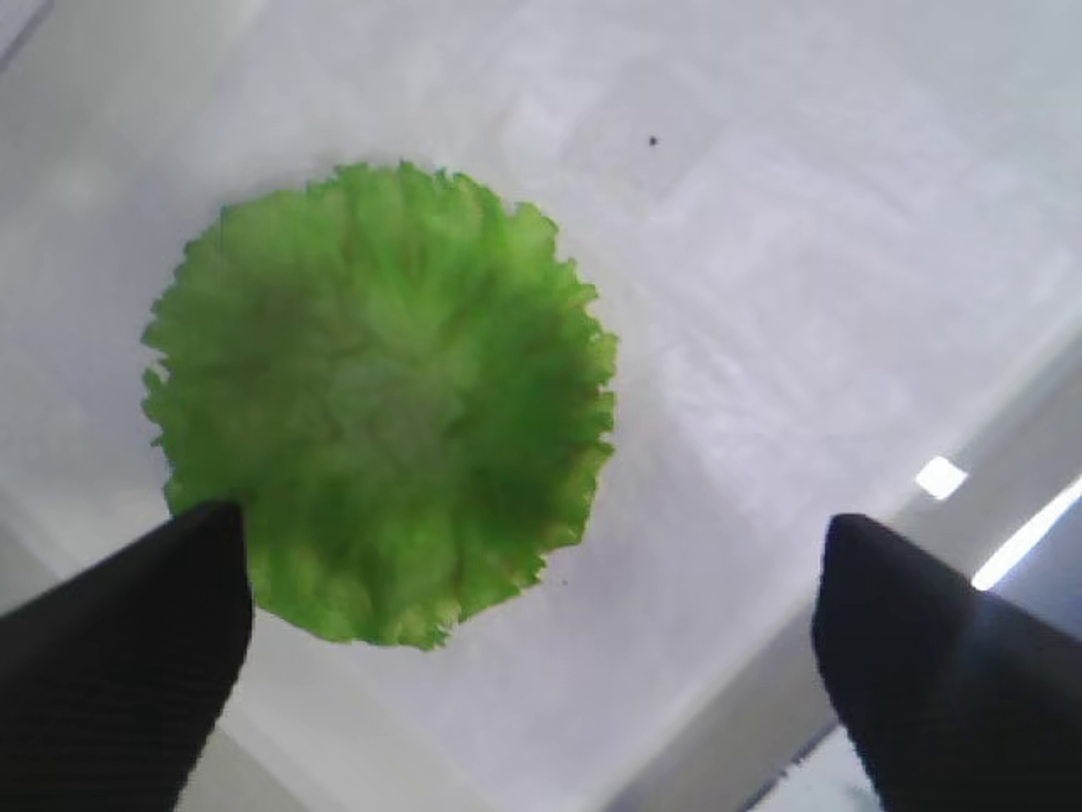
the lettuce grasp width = 117 millimetres
